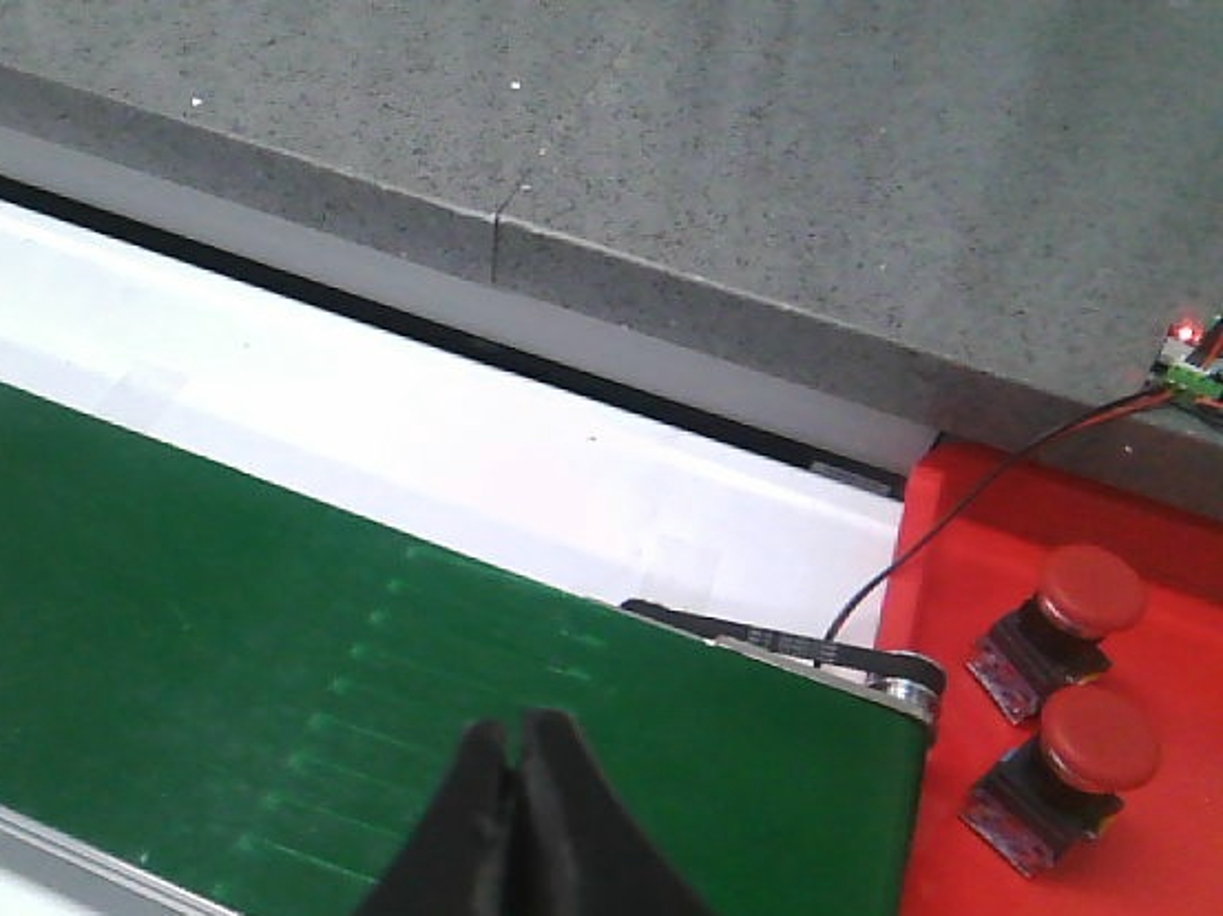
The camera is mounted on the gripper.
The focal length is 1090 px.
Operator: Grasp planning: width of the red button at (1098, 740), in m? Leave out the unit.
Robot: 0.036
Operator: please estimate depth for the red button at (1098, 740)
Measure in m. Leave out the unit.
Robot: 0.362
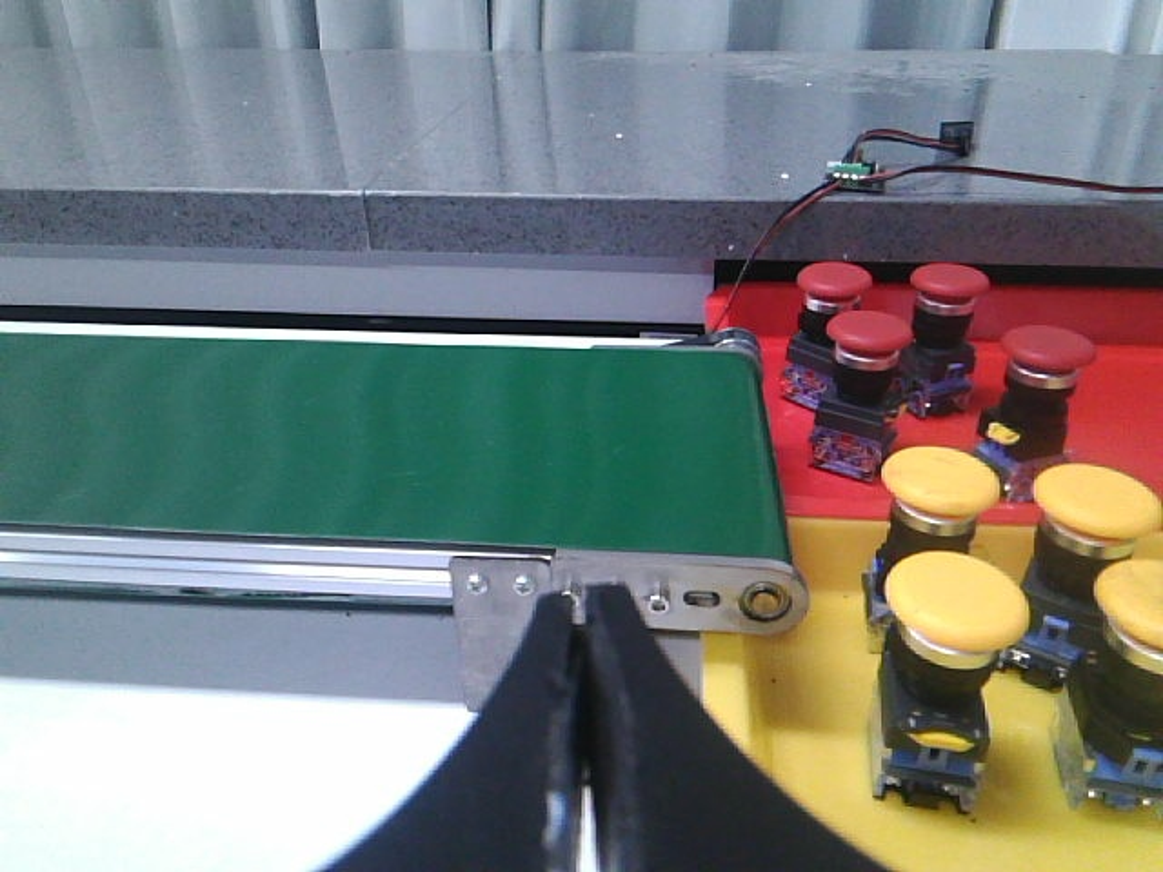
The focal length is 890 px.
Operator: Grasp planning: width of the yellow button at (947, 482), in m? Leave out the unit.
Robot: 0.038
Operator: please estimate depth for the yellow button at (947, 482)
Measure in m. Leave out the unit.
Robot: 0.307
